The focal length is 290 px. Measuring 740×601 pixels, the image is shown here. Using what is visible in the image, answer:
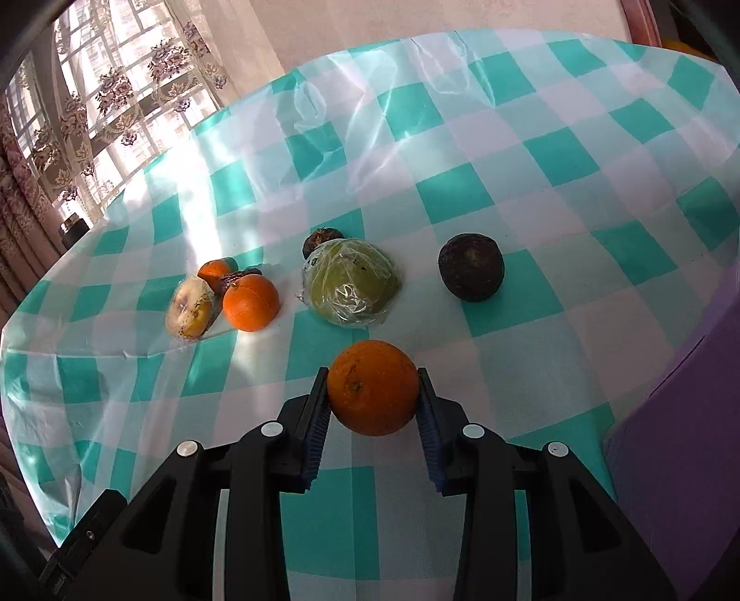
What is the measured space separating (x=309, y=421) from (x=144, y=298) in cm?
29.4

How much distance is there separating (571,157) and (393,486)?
10.99 inches

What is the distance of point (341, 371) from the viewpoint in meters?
0.10

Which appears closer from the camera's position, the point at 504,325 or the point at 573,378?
the point at 573,378

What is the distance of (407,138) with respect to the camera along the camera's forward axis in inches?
9.79

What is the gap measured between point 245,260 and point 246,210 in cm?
5.9

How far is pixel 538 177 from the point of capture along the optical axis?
0.635ft

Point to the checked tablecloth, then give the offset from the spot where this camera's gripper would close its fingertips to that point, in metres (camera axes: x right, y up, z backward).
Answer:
(463, 139), offset (0.087, 0.198, -0.102)

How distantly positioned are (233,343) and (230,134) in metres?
0.23

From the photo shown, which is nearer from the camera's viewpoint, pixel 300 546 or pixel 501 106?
pixel 300 546

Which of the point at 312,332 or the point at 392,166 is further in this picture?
the point at 392,166

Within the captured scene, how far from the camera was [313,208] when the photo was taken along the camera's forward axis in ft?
0.93

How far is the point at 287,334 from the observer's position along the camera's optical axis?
193 mm

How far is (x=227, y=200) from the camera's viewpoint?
0.29 metres

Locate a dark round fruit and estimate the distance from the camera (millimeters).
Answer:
(471, 267), 146 millimeters

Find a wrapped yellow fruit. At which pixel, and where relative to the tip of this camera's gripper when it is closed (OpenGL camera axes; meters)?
[188, 309], offset (-0.164, 0.034, -0.087)

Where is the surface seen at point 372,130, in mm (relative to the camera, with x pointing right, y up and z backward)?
(0, 178, -250)

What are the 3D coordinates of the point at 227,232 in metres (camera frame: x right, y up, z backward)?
(-0.168, 0.085, -0.293)

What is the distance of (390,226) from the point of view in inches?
9.25

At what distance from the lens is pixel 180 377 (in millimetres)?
206

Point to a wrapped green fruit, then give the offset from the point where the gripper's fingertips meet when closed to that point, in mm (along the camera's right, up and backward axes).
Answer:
(352,282), offset (-12, 50, -34)
